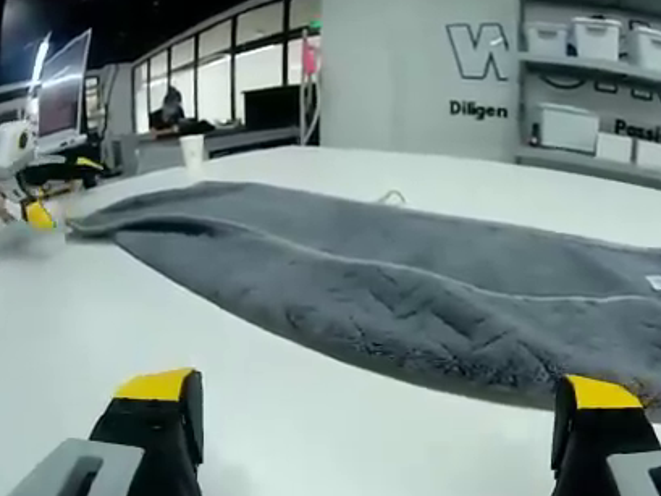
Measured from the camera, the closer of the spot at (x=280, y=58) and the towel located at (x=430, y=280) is the towel located at (x=430, y=280).
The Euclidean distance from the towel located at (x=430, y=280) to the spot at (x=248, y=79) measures 470.6 centimeters.
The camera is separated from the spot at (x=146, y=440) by 7.2 centimeters.
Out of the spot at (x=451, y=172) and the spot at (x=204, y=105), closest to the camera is the spot at (x=451, y=172).
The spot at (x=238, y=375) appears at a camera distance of 17.3 centimeters.
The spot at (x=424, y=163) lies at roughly 77.8 centimeters from the camera.
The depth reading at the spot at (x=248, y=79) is 415.5 centimeters.
